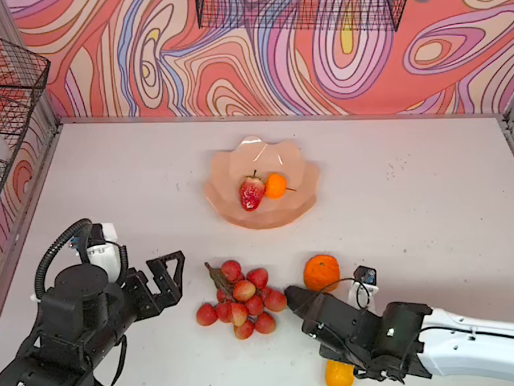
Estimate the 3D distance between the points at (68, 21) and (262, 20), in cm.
42.8
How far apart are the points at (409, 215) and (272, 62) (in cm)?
47.4
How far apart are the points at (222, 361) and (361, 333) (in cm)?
33.5
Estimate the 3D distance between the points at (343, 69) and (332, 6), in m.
0.175
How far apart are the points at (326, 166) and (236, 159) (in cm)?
20.9
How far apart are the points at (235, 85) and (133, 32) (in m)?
0.271
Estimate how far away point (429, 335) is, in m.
0.552
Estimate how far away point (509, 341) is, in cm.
49.7
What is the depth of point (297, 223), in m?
1.019
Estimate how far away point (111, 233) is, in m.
0.659
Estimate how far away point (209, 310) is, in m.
0.884
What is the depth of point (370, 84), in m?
1.210
